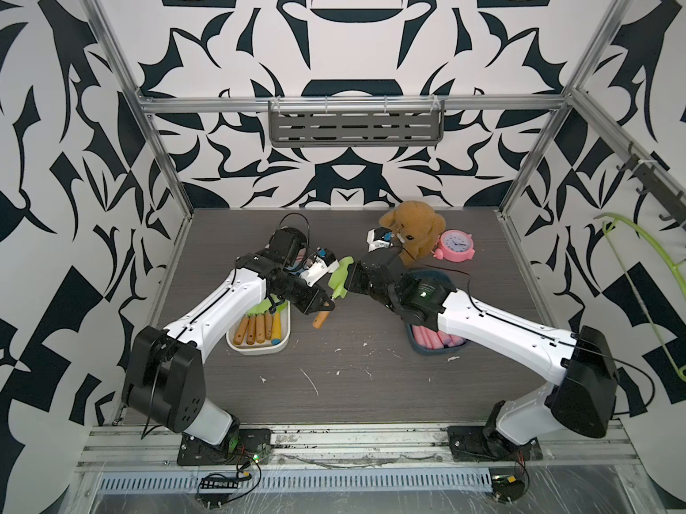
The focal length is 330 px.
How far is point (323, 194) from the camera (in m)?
1.224
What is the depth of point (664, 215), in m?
0.635
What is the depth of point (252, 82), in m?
0.914
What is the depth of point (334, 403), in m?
0.820
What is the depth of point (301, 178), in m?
1.163
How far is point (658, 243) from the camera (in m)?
0.672
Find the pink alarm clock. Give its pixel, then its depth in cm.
(453, 245), 110.1 cm
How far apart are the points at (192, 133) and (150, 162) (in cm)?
15.9
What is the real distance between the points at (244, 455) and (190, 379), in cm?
41.7
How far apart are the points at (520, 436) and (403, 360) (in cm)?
32.0
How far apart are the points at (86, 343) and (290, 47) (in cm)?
77.4
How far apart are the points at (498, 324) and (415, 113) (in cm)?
70.7
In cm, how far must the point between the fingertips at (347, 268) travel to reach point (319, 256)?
8.1
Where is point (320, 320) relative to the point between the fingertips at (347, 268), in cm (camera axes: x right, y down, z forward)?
-6.5, 13.0, 1.7
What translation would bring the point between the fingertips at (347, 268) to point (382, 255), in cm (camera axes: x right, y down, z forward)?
5.2, -3.7, -21.0
